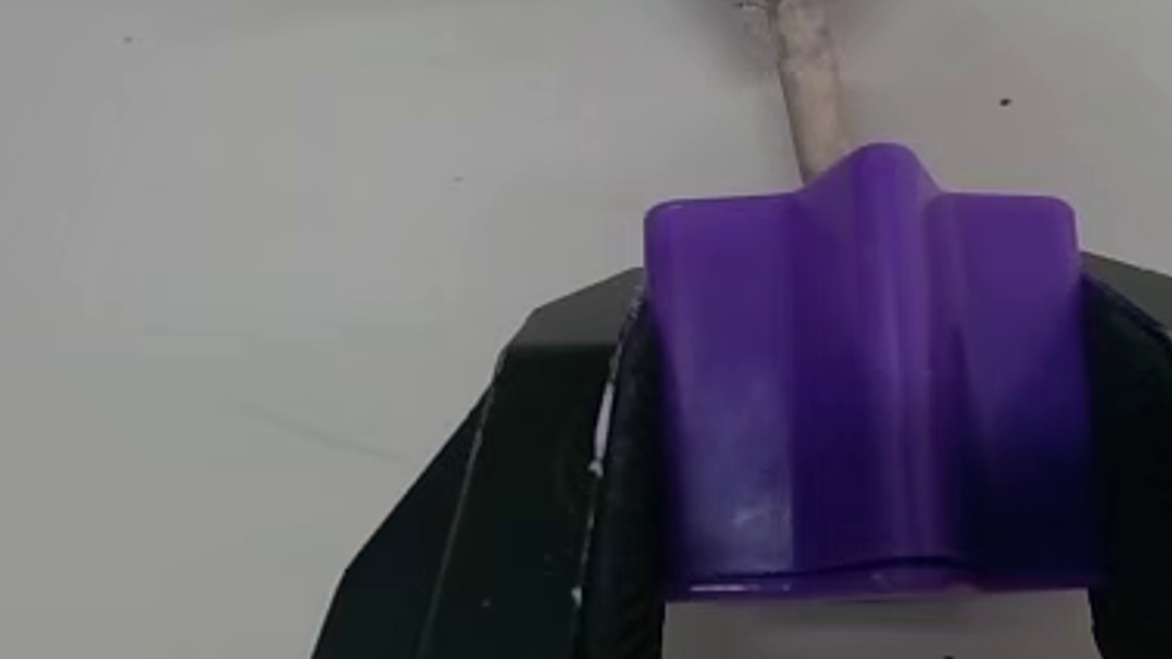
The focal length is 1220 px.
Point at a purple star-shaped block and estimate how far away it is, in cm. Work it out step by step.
Position in the image: (868, 377)
Edges: (856, 151), (881, 595)
Apparent size = √((881 - 856)² + (595 - 151)²) = 445 px
Physical size ≈ 2.9 cm
Distance from the camera = focal length · physical size / apparent size = 1220 · 2.9 / 445 = 8.0 cm
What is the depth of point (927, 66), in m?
0.118
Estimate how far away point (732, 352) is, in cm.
8.5
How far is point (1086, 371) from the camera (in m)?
0.085
